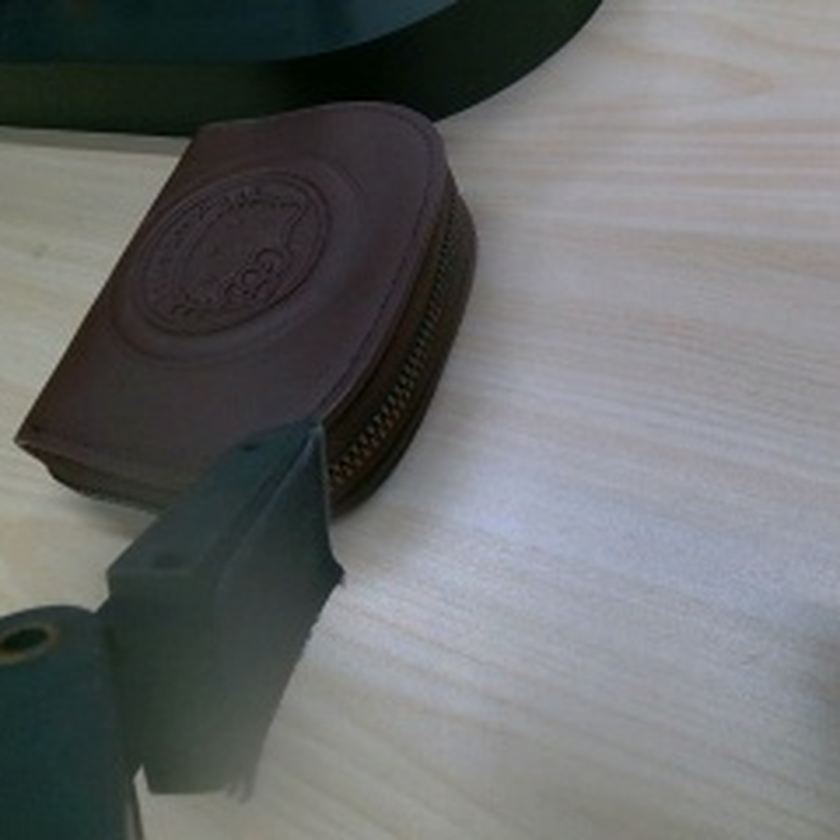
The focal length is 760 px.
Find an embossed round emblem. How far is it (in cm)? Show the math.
Pixel: (236, 246)
Edge pixels: (142, 296), (324, 205)
Size in the image = √((324 − 142)² + (296 − 205)²) = 203 px
Physical size ≈ 4.6 cm
Distance from the camera = focal length × physical size / size in the image = 760 × 4.6 / 203 = 17.2 cm
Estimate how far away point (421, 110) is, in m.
0.213
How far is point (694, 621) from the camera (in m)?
0.135
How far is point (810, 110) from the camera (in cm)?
18.4
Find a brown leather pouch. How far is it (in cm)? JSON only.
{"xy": [271, 320], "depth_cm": 15.8}
